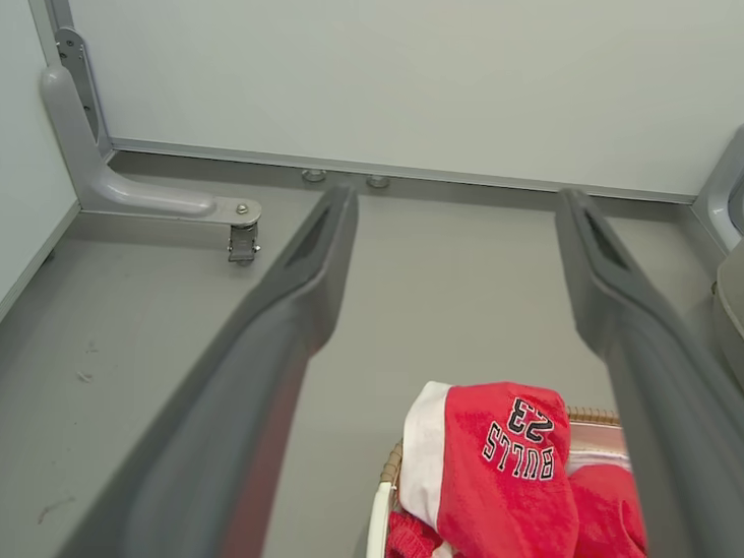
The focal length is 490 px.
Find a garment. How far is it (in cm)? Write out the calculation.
Position in the image: (488, 432)
Edge pixels: (400, 470), (566, 470)
Size in the image = 566 − 400 = 166 px
Physical size ≈ 13.8 cm
Distance from the camera = focal length × physical size / size in the image = 490 × 13.8 / 166 = 40.7 cm
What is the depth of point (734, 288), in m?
0.621
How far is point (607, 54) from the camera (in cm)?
71.0
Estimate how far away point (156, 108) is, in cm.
71.1
